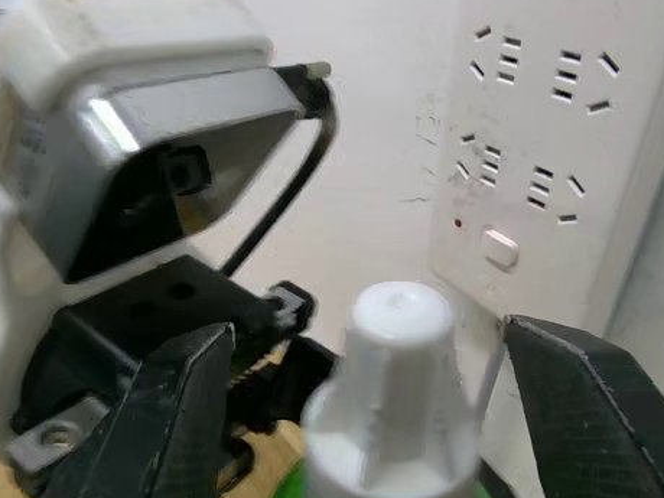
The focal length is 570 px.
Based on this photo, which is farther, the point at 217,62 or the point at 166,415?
the point at 217,62

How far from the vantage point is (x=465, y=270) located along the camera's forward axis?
26.2cm

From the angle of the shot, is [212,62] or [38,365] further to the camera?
[38,365]

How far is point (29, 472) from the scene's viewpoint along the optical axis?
0.111 meters

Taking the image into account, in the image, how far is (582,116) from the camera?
19.7 centimetres

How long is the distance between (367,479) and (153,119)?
6.5 centimetres

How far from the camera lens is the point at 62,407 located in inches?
4.67

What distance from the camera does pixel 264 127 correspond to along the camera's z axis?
105mm

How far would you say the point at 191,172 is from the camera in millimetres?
102

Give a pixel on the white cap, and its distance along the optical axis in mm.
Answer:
[399, 397], 83 mm

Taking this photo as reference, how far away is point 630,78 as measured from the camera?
0.592 feet

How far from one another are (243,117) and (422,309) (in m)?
0.044

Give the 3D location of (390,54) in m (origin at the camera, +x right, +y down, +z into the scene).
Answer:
(0.030, -0.102, 0.300)

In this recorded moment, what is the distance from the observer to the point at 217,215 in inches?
5.33

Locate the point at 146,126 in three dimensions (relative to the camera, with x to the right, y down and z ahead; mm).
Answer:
(-28, -18, 84)

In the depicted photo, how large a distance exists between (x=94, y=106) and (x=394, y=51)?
0.241 metres

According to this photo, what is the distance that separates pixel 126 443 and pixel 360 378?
1.38 inches

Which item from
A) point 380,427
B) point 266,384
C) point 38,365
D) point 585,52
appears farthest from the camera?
point 585,52
